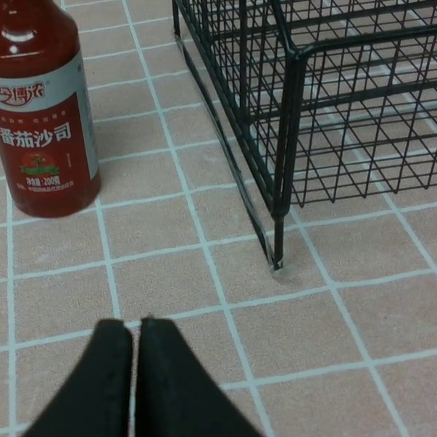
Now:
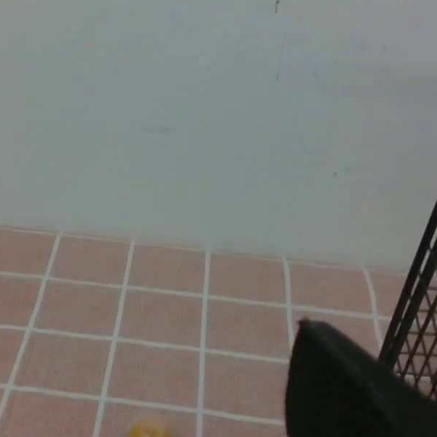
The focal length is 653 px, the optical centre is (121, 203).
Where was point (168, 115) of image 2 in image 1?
out of view
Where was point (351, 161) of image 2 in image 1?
out of view
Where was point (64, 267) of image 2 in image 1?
out of view
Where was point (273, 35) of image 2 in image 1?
out of view
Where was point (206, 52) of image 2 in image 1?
out of view
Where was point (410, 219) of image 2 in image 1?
out of view
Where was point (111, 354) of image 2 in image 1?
hidden
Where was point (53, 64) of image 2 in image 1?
out of view
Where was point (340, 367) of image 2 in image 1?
on the gripper
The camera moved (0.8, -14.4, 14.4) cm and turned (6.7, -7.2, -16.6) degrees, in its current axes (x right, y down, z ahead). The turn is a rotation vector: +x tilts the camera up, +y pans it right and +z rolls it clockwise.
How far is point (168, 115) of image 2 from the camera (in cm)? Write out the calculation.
In image 1: out of view, so can't triangulate
Depth by eye ≈ 36.4 cm
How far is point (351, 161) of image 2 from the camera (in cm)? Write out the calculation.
In image 1: out of view, so can't triangulate
Depth by eye ≈ 36.8 cm
